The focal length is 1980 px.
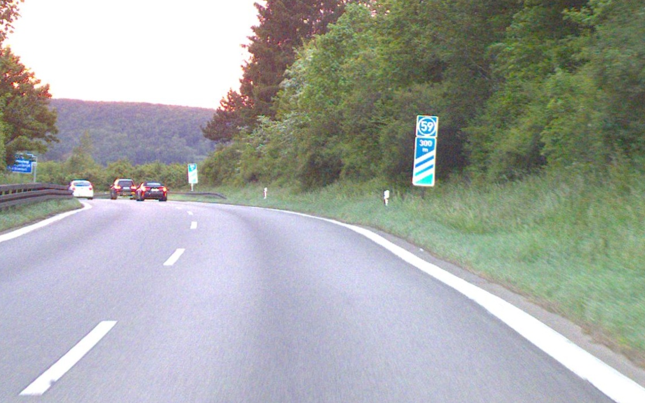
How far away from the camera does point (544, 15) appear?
58.9 meters

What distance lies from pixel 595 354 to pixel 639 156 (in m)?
19.0

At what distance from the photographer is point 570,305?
2036 cm

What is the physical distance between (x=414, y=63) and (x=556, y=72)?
21.4m

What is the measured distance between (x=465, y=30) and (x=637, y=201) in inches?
1383

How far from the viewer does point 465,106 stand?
6871 cm

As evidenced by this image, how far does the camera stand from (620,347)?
16672 mm

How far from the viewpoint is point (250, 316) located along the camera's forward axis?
1983 centimetres

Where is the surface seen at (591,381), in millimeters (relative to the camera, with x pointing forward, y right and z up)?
(13839, 1883, -1253)

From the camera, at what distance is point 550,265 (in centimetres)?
2416

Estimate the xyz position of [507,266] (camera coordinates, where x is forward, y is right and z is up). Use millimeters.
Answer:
(26483, 2484, -865)

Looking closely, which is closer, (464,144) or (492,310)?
(492,310)

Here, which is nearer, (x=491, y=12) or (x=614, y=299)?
(x=614, y=299)

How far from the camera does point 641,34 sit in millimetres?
37408

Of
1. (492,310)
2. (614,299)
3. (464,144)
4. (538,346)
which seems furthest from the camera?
(464,144)

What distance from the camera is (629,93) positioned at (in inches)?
1505

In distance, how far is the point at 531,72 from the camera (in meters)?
57.6

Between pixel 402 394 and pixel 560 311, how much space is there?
7085 mm

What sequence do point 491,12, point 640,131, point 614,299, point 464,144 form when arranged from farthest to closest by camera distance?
point 464,144 > point 491,12 > point 640,131 > point 614,299

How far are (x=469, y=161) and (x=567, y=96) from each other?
2418 cm

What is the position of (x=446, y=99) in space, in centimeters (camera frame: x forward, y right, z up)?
(7126, 445, 368)

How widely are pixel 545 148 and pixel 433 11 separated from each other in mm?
24205
